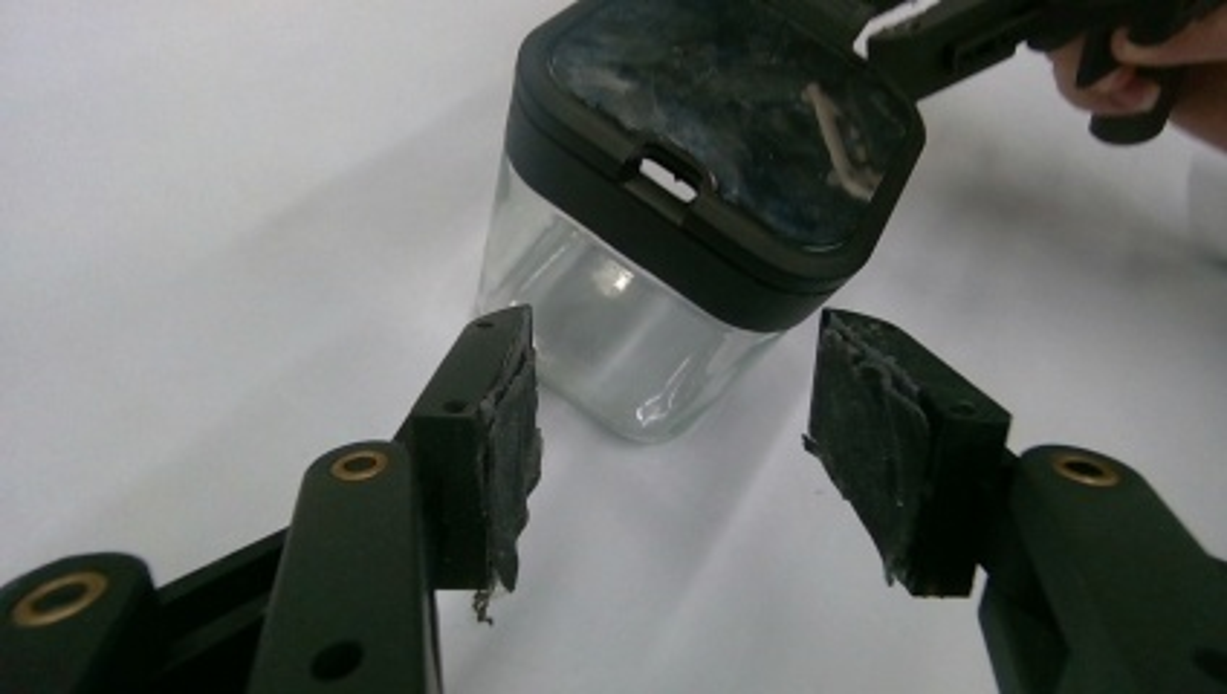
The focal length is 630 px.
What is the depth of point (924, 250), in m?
0.253
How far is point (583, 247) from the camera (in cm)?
11.8
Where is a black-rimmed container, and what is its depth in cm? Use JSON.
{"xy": [713, 140], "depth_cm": 11.3}
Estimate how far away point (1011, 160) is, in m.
0.307
